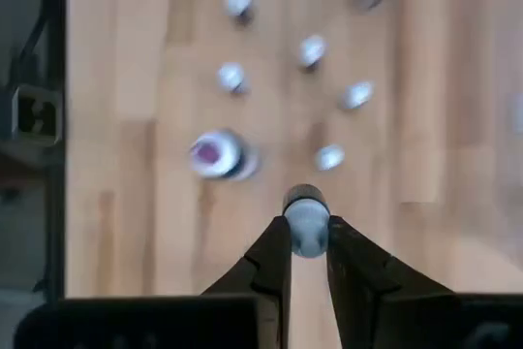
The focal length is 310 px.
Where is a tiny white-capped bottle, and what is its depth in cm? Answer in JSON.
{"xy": [312, 45], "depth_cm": 25.2}
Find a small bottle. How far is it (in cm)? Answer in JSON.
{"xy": [224, 158], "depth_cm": 19.9}
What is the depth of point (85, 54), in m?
0.31
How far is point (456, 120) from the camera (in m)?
0.28
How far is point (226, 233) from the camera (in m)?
0.30
